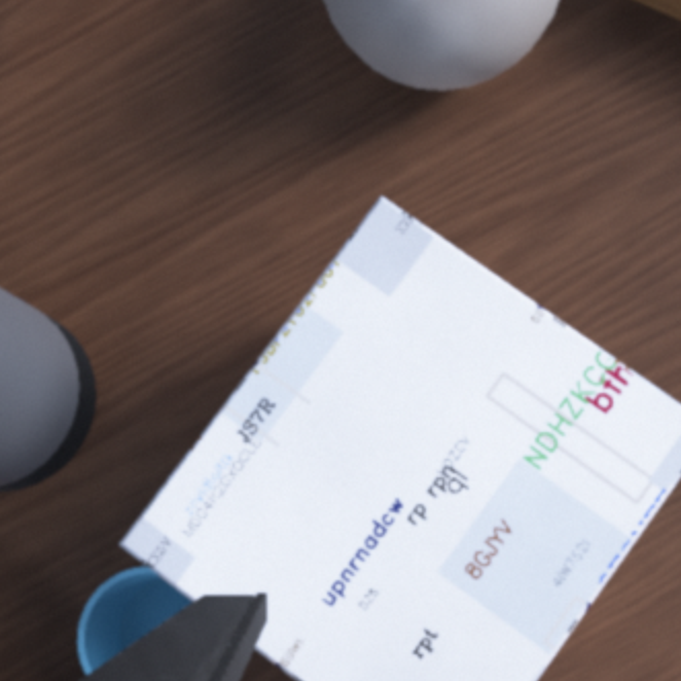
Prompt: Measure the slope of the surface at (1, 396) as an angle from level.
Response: About 90°.

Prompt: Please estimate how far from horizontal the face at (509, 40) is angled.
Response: About 78°.

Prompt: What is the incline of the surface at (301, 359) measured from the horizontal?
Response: About 0°.

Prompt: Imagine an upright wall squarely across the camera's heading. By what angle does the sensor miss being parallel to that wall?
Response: About 77°.

